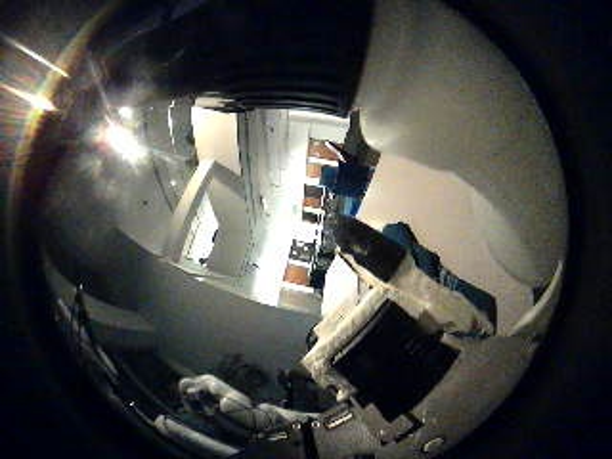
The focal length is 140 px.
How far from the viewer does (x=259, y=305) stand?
1915mm

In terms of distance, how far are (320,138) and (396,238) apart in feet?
18.487

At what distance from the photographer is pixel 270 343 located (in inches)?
66.75

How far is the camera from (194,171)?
11.097ft

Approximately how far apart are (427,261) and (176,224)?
11.527 ft

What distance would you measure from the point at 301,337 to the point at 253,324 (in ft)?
2.363

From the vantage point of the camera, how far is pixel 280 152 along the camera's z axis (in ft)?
15.573

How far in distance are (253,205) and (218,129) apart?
2.189m

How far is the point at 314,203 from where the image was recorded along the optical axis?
19.479 feet

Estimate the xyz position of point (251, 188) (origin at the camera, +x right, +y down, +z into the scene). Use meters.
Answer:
(-1.468, -1.040, 3.700)

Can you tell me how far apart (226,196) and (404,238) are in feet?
13.172

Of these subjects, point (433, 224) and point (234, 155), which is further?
point (234, 155)

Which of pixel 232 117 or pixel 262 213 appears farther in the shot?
pixel 262 213

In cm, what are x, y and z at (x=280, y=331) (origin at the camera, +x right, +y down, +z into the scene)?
(-36.8, 151.4, 177.5)

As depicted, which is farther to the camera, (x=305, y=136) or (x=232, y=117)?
(x=305, y=136)

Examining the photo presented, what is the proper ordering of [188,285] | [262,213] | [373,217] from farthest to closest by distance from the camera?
[262,213]
[188,285]
[373,217]

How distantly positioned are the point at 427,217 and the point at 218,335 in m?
2.711

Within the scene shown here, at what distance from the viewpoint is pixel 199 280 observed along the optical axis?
1984 millimetres

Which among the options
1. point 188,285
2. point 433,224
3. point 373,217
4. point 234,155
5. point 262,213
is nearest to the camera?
point 433,224

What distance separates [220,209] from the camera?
11.801 feet

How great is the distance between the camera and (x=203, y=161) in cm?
296.7

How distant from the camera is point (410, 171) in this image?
0.312 meters

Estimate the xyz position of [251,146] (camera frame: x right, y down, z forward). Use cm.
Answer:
(-136.9, -203.3, 322.1)
